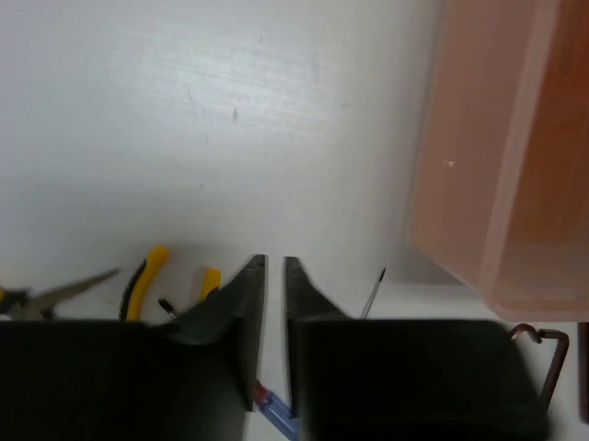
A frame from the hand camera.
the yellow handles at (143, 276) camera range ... 23.8 cm
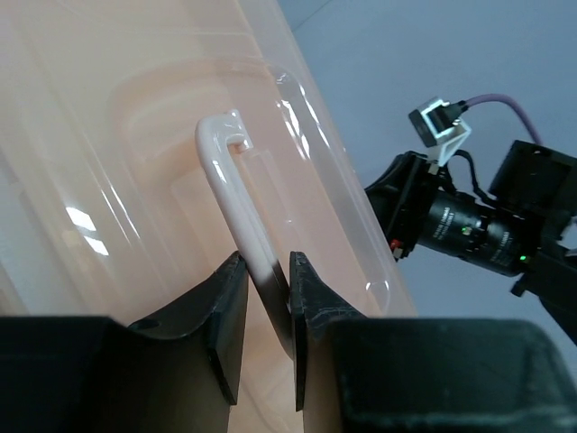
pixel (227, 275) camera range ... 11.1 cm
